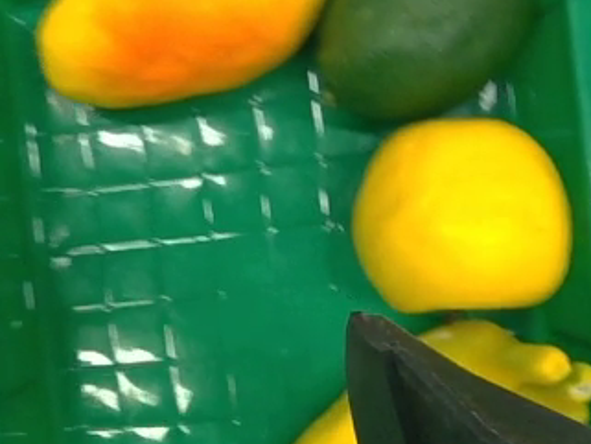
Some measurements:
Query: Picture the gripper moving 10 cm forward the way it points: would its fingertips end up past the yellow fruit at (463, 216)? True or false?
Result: True
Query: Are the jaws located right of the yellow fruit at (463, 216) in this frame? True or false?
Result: False
